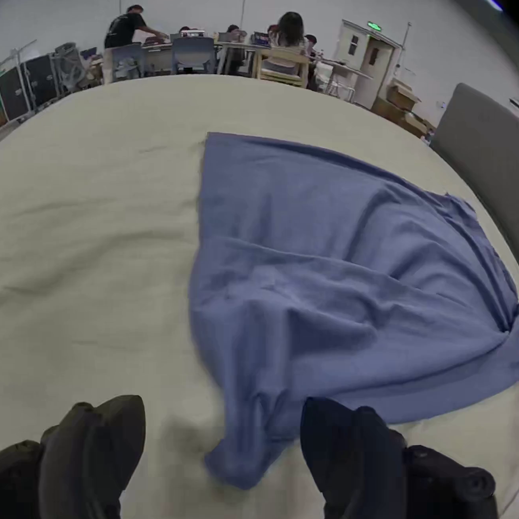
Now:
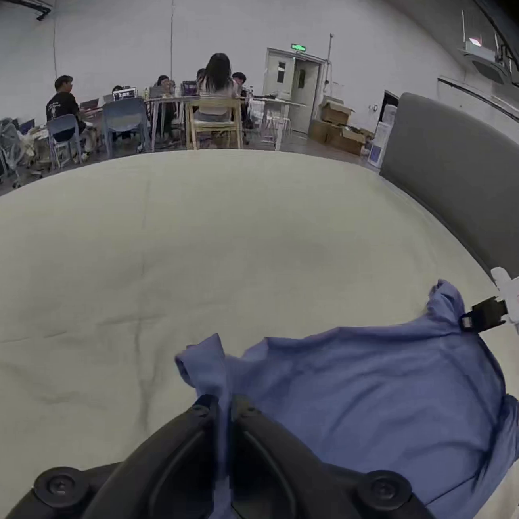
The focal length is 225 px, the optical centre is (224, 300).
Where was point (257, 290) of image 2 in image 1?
[318, 140]
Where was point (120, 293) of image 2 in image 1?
[217, 120]
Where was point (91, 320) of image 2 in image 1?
[194, 126]
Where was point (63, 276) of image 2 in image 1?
[165, 112]
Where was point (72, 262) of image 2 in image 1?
[173, 109]
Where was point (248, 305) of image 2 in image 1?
[312, 142]
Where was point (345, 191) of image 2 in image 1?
[392, 135]
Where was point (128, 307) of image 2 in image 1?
[224, 125]
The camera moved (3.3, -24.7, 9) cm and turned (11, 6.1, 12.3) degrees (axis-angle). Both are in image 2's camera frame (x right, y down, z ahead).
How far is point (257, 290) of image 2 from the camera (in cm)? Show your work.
Same point in image 1: (318, 140)
Lens distortion: too large to triangulate
Depth ≈ 31.2 cm
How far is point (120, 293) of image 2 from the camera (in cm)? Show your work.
Same point in image 1: (217, 120)
Lens distortion: too large to triangulate
Depth ≈ 30.1 cm
